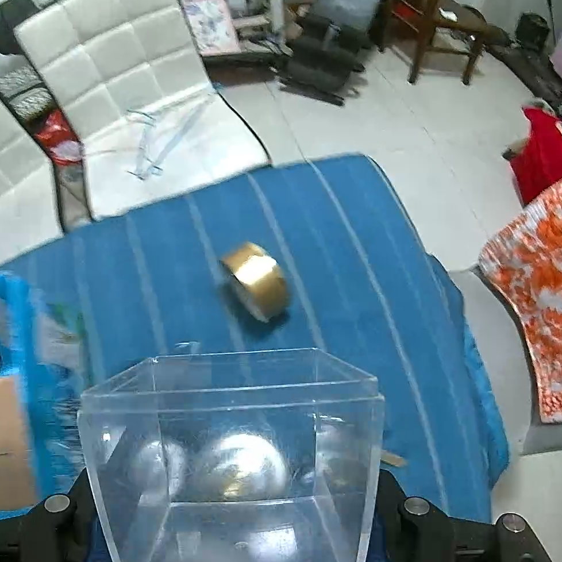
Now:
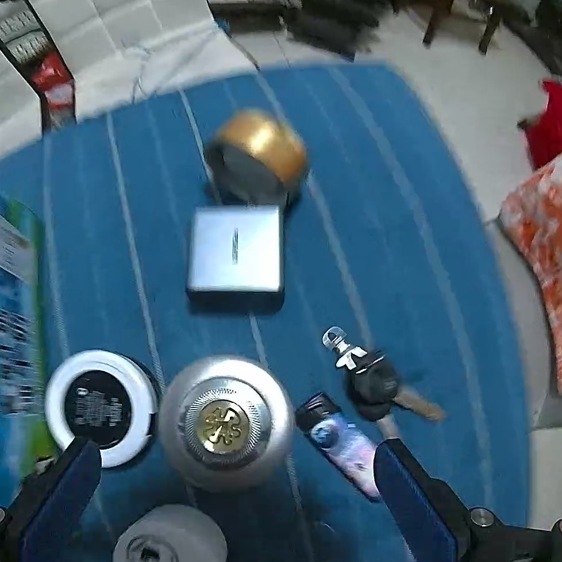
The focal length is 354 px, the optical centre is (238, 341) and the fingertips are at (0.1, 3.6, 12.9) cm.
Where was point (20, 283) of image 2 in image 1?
[73, 373]
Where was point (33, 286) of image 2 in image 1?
[83, 373]
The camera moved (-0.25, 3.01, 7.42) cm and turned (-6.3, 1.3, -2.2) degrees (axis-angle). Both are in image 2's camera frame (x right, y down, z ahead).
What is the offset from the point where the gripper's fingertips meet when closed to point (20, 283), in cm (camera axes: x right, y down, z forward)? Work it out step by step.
Match in image 1: (73, 373)
Lens distortion: too large to triangulate
Depth ≈ 20.1 cm
Right of the camera ≈ -14.5 cm
Down from the camera ≈ -3.9 cm
From the fingertips = (right, down, depth) - fingertips = (-14.5, -3.9, 20.1) - (0.1, 3.6, 12.9) = (-14.6, -7.5, 7.2) cm
Between the fingers? no
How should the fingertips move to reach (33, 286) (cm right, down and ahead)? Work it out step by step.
Match in image 1: (83, 373)
Lens distortion: too large to triangulate
Depth ≈ 21.7 cm
Right of the camera ≈ -14.5 cm
Down from the camera ≈ -3.9 cm
From the fingertips = (right, down, depth) - fingertips = (-14.5, -3.9, 21.7) - (0.1, 3.6, 12.9) = (-14.6, -7.5, 8.8) cm
Between the fingers? no
